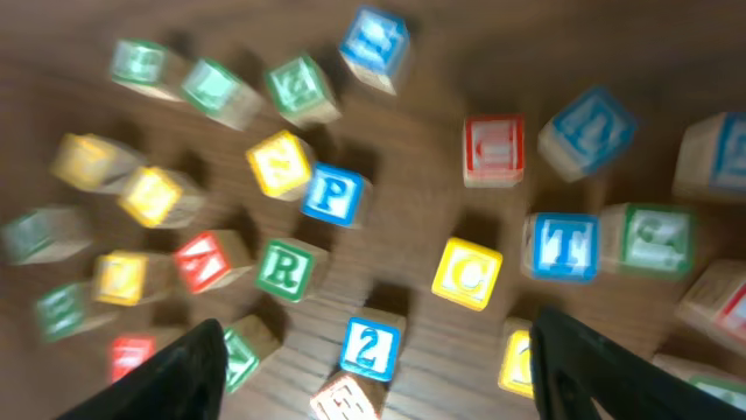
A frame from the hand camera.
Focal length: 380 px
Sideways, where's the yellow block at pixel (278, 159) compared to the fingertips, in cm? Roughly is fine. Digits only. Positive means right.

-6

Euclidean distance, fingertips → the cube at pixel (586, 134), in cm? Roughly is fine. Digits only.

16

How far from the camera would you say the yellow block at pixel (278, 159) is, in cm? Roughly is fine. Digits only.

23

